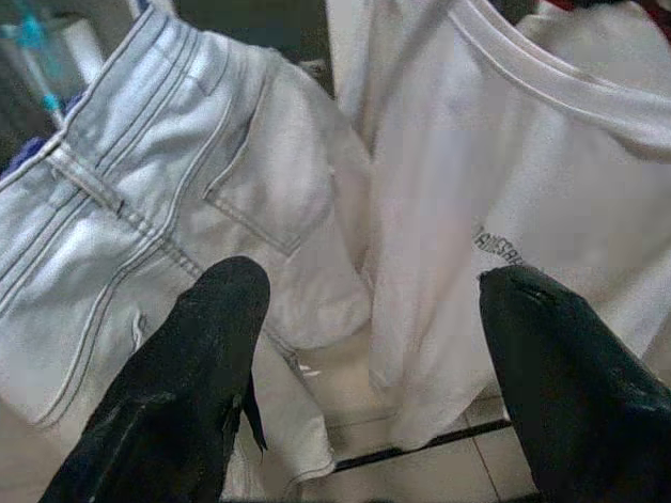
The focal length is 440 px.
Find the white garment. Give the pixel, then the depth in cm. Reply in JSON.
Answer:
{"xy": [527, 197], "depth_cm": 38.0}

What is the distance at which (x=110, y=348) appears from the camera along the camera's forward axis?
250mm

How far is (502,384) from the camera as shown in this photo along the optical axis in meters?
0.089

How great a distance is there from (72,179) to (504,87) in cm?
32.0

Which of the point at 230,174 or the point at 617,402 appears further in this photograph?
the point at 230,174

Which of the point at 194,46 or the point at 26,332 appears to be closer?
the point at 26,332

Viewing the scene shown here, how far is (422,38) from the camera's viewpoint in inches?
15.57

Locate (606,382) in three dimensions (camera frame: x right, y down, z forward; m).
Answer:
(0.039, 0.019, 0.062)

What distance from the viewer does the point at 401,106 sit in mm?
466

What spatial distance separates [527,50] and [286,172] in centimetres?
22.2

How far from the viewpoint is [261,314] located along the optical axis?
0.331ft

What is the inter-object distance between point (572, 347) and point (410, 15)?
397 millimetres

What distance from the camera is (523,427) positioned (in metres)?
0.080

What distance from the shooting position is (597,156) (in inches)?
12.79

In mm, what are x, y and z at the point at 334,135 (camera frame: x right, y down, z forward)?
(0, -126, 470)

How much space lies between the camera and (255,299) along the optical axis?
0.313 ft

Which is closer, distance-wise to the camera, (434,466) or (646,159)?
(646,159)

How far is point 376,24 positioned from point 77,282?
1.226 feet

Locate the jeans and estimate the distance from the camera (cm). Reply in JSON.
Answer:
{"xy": [152, 207], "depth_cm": 27.1}
